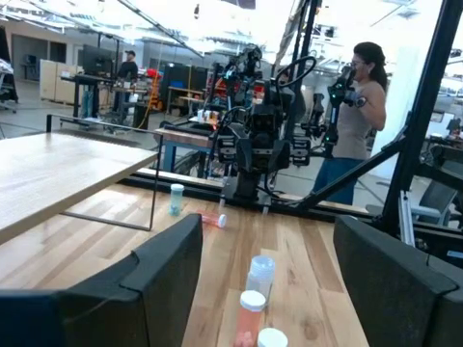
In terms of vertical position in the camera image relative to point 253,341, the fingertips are further up.
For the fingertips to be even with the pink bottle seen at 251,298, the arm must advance 16cm.
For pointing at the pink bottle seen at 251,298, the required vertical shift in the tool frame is down.
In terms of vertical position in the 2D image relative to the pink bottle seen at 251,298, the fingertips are further up.
